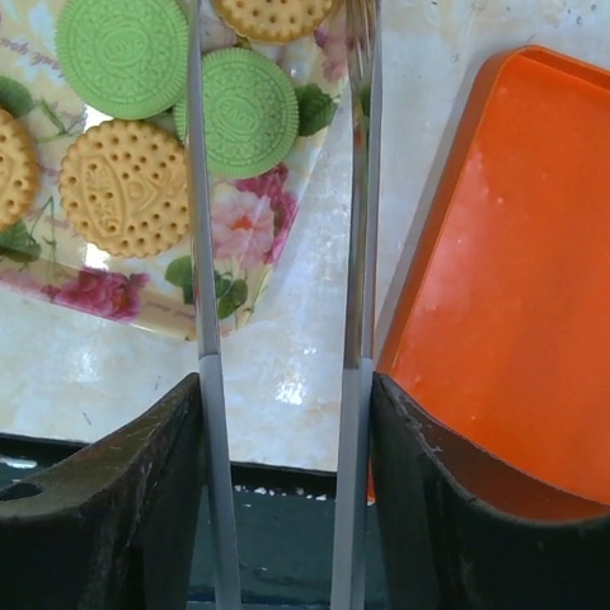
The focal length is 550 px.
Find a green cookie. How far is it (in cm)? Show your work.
Location: (250, 101)
Endpoints: (248, 50), (253, 176)
Size in the image = sqrt((253 - 248)**2 + (176 - 50)**2) = 126 px
Real size ~ 4.2 cm
Depth = focal length * real size / size in the image = 550 * 4.2 / 126 = 18.3 cm
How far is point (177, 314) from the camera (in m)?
0.214
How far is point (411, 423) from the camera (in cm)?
10.4
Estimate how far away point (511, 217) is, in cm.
23.8
